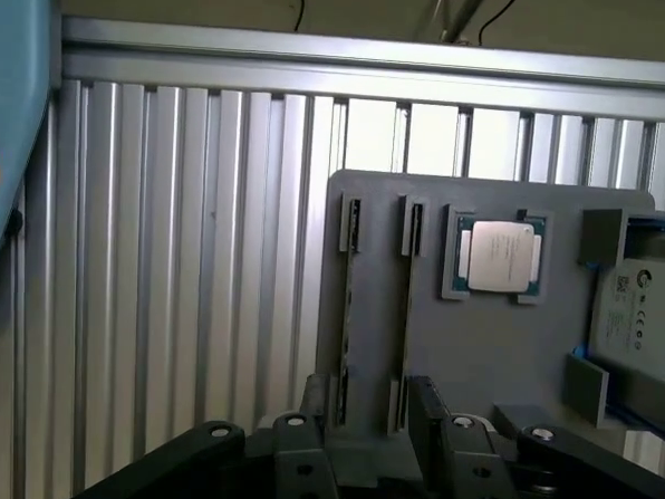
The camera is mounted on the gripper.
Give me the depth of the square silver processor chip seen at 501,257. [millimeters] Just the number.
263
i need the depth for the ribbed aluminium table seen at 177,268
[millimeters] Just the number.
284
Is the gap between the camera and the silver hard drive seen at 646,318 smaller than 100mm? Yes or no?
no
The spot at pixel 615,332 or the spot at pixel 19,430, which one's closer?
spot at pixel 615,332
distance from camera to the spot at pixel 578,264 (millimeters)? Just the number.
277
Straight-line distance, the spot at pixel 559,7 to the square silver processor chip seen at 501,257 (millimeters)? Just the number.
1133
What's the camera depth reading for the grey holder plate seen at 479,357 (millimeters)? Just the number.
279
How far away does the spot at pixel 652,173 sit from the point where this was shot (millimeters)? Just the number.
283
